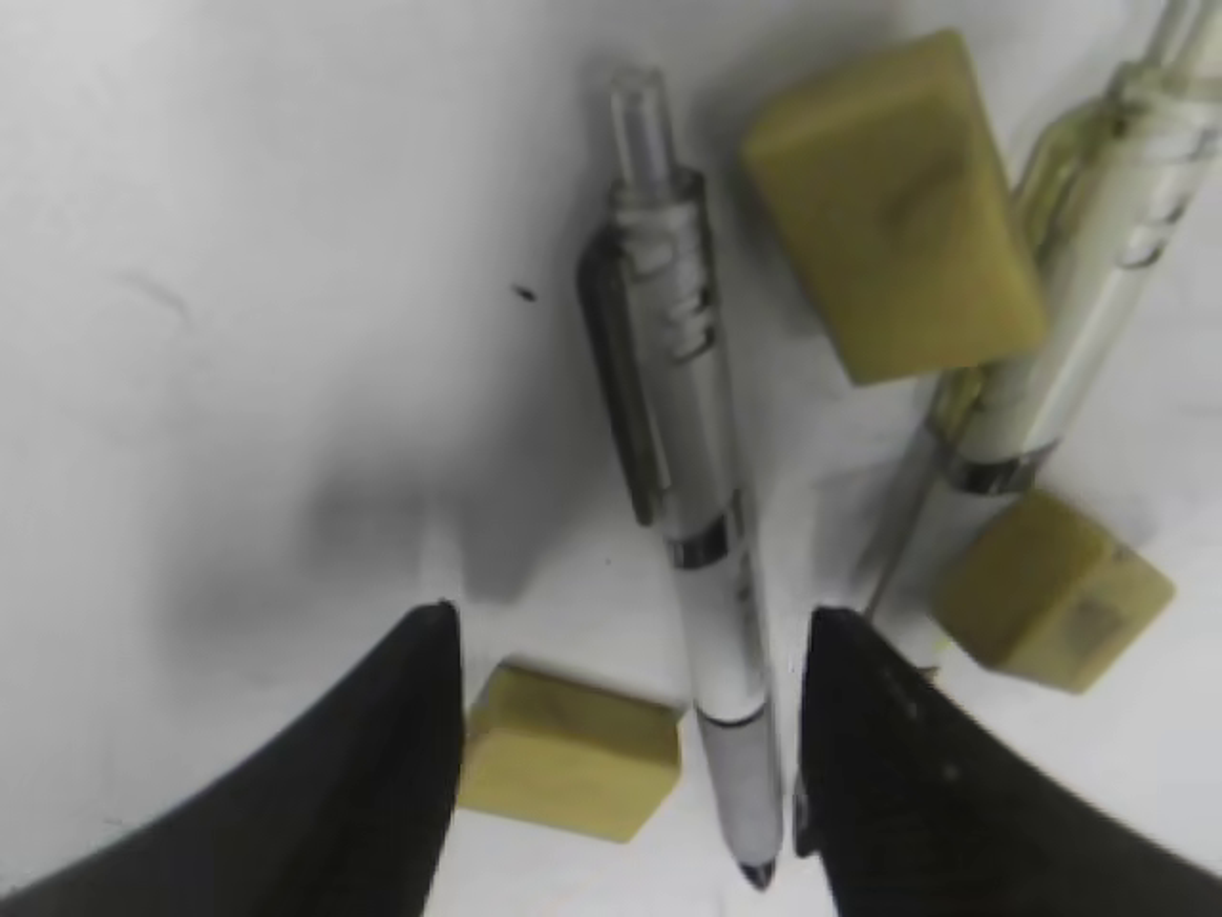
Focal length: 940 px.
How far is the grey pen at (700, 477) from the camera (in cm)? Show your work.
Physical size ≈ 1.5 cm
Edges: (629, 488), (742, 471)
Apparent size = √((742 - 629)² + (488 - 471)²) = 114 px
Depth = focal length · physical size / apparent size = 940 · 1.5 / 114 = 12.4 cm
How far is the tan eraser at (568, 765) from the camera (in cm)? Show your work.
Physical size ≈ 2.5 cm
Edges: (555, 827), (587, 683)
Apparent size = √((587 - 555)² + (827 - 683)²) = 148 px
Depth = focal length · physical size / apparent size = 940 · 2.5 / 148 = 15.9 cm
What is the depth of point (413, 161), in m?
0.103
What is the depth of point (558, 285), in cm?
11.3
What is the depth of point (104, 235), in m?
0.106
